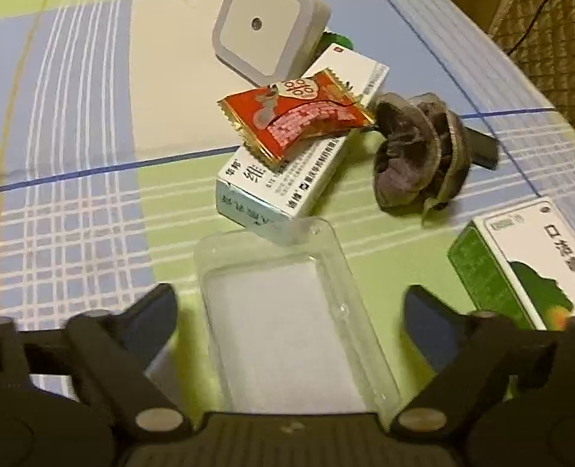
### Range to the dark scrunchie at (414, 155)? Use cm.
Maybe 19.9 centimeters.

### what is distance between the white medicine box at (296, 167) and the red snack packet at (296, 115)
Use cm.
They're about 2.3 centimeters apart.

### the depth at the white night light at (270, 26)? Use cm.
Somewhere near 23.9 centimeters.

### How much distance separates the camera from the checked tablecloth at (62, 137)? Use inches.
8.7 inches.

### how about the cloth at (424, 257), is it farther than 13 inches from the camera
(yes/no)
no

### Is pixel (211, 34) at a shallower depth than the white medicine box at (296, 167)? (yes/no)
no

